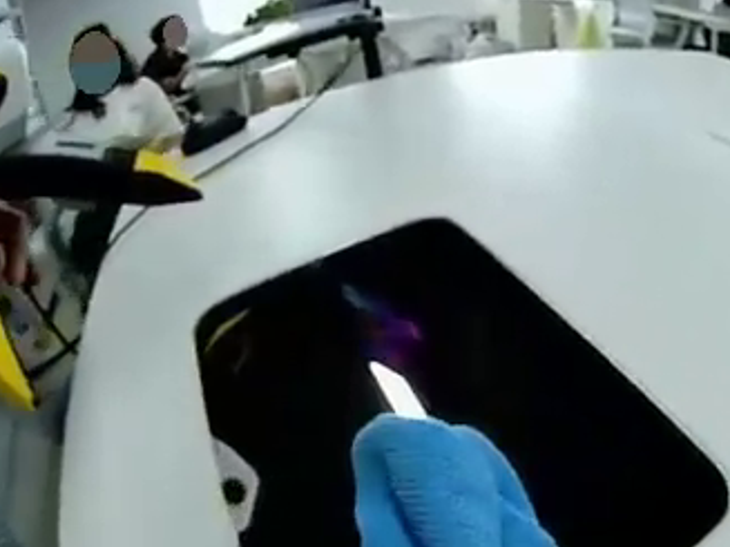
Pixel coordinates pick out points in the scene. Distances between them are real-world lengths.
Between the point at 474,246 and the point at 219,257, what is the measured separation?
0.176 m

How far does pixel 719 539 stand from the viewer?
10.1 centimetres

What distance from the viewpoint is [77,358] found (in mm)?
279

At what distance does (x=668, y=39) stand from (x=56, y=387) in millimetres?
3918

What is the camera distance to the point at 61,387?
0.260 m

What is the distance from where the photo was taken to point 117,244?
0.418 metres

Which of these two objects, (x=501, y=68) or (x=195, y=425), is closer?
(x=195, y=425)

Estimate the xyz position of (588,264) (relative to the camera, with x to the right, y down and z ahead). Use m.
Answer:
(0.115, -0.008, 0.228)

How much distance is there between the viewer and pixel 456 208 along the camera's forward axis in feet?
0.992

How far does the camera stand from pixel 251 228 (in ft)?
1.145

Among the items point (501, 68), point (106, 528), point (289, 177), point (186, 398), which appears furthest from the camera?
point (501, 68)

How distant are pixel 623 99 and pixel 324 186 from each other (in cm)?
36.9

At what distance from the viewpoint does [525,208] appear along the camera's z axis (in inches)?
11.27

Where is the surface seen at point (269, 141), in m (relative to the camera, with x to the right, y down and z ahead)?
(-0.116, -0.158, 0.539)

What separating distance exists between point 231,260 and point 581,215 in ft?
0.751

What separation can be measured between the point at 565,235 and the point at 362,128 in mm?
298

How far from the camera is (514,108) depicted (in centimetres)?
47.2

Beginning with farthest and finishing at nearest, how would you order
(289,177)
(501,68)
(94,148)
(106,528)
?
(501,68) > (289,177) > (94,148) > (106,528)

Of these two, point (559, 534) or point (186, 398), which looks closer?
point (559, 534)

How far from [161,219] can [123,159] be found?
18.3cm

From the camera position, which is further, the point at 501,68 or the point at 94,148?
the point at 501,68

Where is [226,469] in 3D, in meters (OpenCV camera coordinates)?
(-0.058, 0.075, 0.172)

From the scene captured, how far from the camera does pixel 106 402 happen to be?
0.762ft
